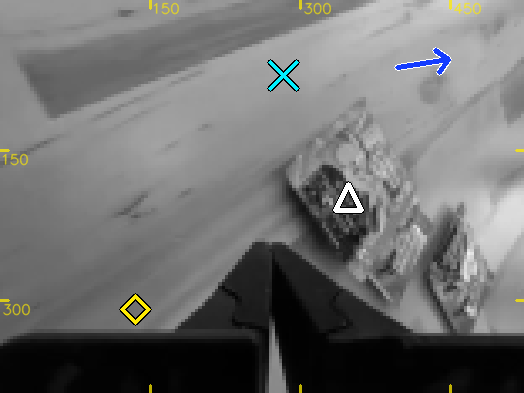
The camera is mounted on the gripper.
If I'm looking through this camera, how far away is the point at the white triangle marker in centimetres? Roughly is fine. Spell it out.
Eighteen centimetres
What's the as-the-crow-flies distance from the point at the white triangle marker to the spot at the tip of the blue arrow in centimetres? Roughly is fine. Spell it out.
Fifteen centimetres
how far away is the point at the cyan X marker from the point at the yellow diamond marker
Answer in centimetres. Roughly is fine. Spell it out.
Twelve centimetres
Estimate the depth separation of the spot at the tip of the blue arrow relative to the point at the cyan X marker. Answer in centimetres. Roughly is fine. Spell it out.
Nine centimetres
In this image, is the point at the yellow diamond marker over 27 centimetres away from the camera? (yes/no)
No
